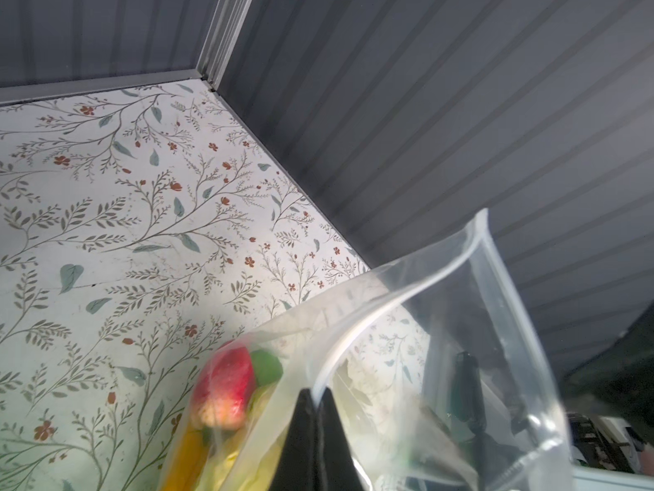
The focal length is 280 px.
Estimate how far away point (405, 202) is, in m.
0.563
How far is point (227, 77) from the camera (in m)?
0.611
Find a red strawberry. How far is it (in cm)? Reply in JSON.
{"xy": [228, 402], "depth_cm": 25.3}
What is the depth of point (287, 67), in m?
0.541
